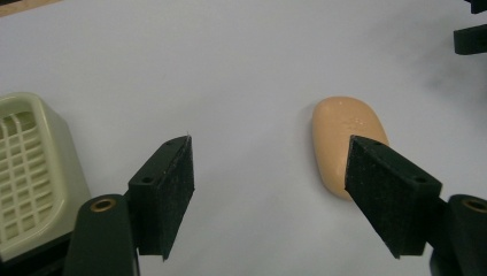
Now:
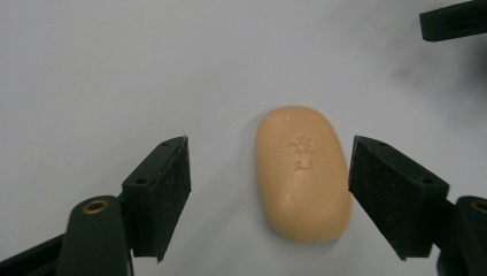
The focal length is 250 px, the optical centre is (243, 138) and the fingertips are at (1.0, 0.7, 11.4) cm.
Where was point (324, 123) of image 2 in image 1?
[370, 112]
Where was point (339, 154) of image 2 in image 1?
[383, 137]
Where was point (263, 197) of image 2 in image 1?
[320, 166]
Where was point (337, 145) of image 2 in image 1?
[381, 130]
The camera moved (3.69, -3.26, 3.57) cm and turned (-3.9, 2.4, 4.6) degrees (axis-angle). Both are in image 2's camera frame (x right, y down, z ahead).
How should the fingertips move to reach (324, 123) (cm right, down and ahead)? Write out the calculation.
Same point in image 1: (370, 112)
Lens distortion: small
With the camera's turn undone = (370, 112) rotated by (3.9, -2.4, -4.6) degrees = (355, 86)
Parallax in y = 86 - 123 = -37 px
Pixels from centre = 86 - 138 = -52 px
Depth = (focal length * move down - pixels from centre * move ahead) / parallax = (250 * (-3.26) - (-52) * 3.57) / (-37) = (-815 - (-185.64)) / (-37) = -629.36 / (-37) = 17.0 cm
Right of the camera = (x - centre x) * depth / focal length = (324 - 243) * 17.0 / 250 = 5.5 cm
Down from the camera = (y - centre y) * depth / focal length = (123 - 138) * 17.0 / 250 = -1.0 cm
Offset = (right, down, depth) - fingertips = (5.5, -1.0, 17.0) - (1.0, 0.7, 11.4) = (4.5, -1.7, 5.6) cm
Is that point where the fingertips would close? no
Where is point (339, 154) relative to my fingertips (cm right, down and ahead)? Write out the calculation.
Same point in image 1: (383, 137)
Lens distortion: small
With the camera's turn undone = (383, 137) rotated by (3.9, -2.4, -4.6) degrees = (369, 110)
Parallax in y = 110 - 154 = -44 px
Pixels from centre = 110 - 138 = -28 px
Depth = (focal length * move down - pixels from centre * move ahead) / parallax = (250 * (-3.26) - (-28) * 3.57) / (-44) = (-815 - (-99.96)) / (-44) = -715.04 / (-44) = 16.3 cm
Right of the camera = (x - centre x) * depth / focal length = (339 - 243) * 16.3 / 250 = 6.3 cm
Down from the camera = (y - centre y) * depth / focal length = (154 - 138) * 16.3 / 250 = 1.0 cm
Offset = (right, down, depth) - fingertips = (6.3, 1.0, 16.3) - (1.0, 0.7, 11.4) = (5.3, 0.3, 4.9) cm
Is that point where the fingertips would close? no
